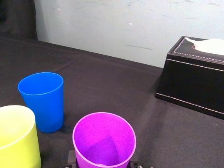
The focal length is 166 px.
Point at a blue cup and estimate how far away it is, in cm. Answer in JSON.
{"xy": [41, 101], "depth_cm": 22.1}
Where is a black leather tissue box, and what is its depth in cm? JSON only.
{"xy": [195, 75], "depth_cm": 27.6}
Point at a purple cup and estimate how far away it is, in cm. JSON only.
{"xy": [105, 142], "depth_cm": 18.3}
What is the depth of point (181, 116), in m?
0.297
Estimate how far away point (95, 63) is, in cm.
47.9
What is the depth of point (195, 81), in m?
0.281
